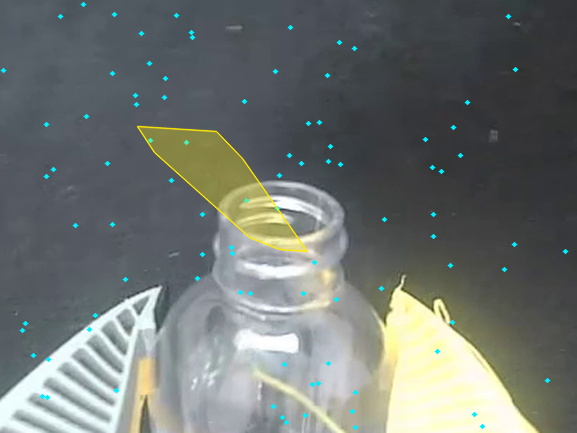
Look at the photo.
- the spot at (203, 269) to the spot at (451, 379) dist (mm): 90
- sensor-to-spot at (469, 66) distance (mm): 159
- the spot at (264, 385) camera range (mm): 109
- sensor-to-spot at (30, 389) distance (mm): 96
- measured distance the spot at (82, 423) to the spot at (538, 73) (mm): 129
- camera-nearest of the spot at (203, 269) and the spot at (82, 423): spot at (82, 423)
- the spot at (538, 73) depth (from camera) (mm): 160
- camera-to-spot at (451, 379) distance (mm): 105
